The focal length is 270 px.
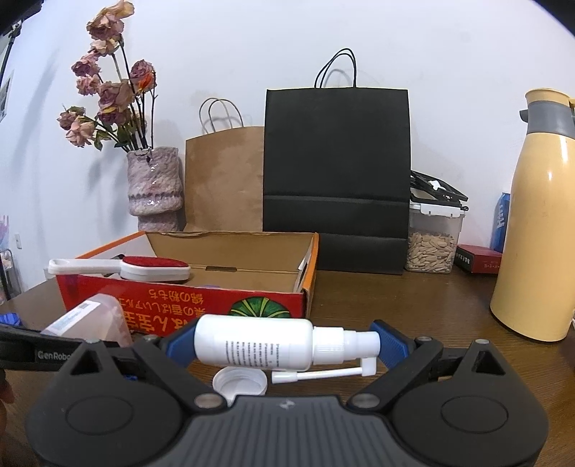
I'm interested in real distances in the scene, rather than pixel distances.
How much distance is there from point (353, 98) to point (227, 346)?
43.2 cm

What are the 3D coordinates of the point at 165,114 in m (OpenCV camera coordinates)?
(-0.316, -0.373, 0.562)

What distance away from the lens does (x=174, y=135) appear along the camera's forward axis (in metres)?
0.575

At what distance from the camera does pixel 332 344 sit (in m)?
0.119

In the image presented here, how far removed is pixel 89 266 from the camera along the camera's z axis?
257mm

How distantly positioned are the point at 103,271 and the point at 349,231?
377 mm

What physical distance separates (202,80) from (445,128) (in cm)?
56.8

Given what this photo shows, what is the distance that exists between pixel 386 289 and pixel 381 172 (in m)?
0.187

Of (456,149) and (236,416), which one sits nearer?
(236,416)

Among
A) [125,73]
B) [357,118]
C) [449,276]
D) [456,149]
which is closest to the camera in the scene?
[357,118]

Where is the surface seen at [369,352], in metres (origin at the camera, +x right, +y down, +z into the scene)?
(0.039, 0.045, 0.120)

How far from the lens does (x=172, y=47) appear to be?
49.8 cm

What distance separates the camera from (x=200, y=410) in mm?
51

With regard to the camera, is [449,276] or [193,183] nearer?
[449,276]

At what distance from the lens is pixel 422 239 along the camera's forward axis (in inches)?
16.90

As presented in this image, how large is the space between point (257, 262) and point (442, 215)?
327 millimetres

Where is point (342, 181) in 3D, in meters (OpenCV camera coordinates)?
(0.089, -0.128, 0.424)

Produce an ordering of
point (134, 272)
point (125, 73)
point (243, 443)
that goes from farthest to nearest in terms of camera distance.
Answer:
point (125, 73)
point (134, 272)
point (243, 443)

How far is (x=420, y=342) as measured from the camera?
90mm

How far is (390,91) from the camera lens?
0.360 metres

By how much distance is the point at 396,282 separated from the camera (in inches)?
15.95

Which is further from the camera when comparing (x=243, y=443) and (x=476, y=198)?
(x=476, y=198)
